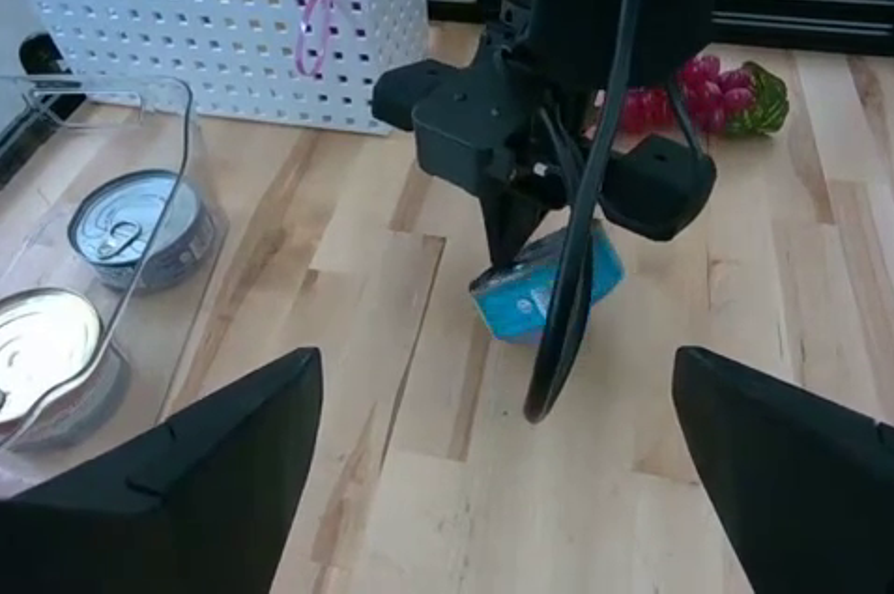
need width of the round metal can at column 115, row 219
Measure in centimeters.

7.9 centimeters.

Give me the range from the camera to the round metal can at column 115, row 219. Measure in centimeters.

40.2 centimeters.

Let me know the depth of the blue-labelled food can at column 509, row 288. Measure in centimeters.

34.0 centimeters.

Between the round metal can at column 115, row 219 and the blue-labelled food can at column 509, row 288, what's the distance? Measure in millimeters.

267 millimeters.

